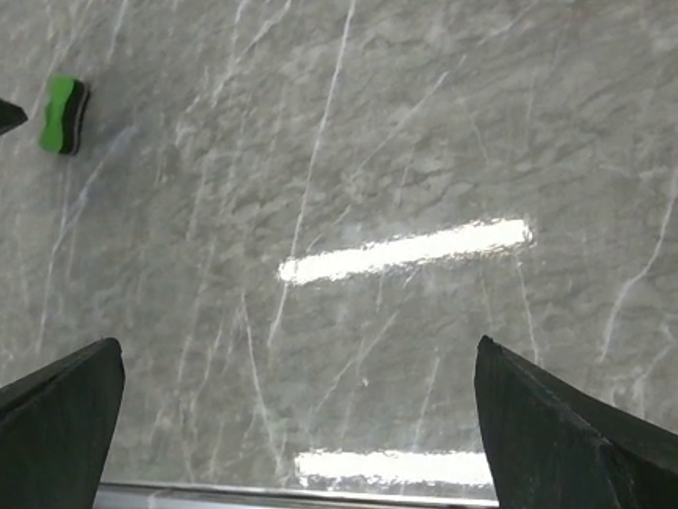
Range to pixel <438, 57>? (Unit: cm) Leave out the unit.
40.3
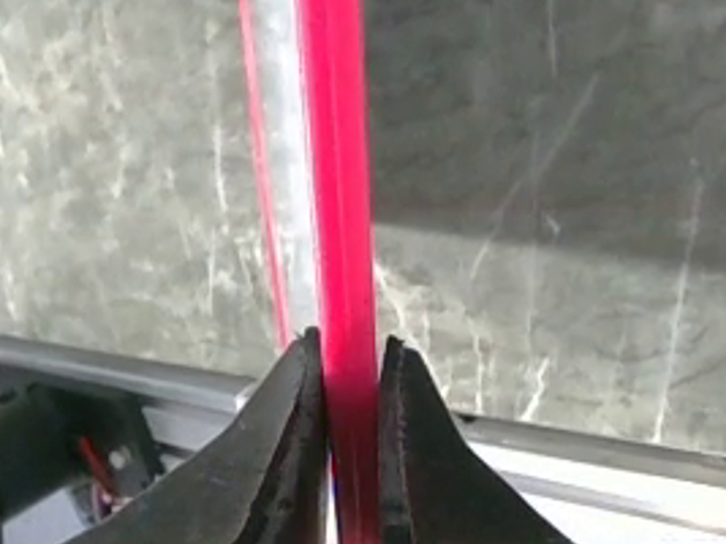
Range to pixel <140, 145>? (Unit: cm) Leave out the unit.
48.1
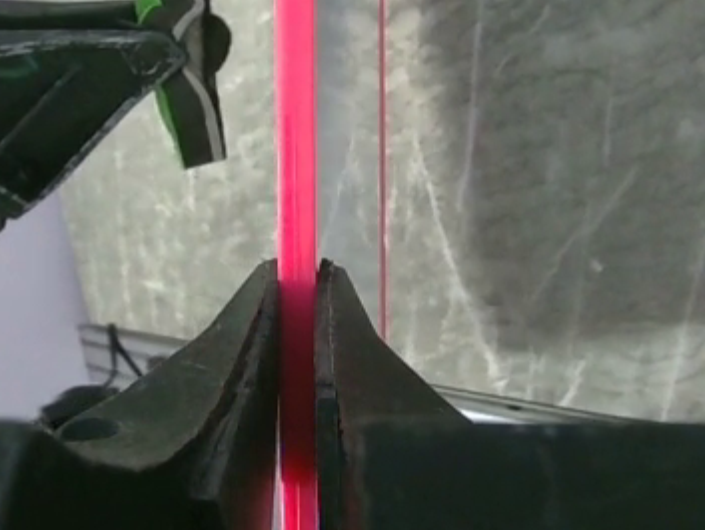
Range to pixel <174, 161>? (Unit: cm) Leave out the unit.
64.7
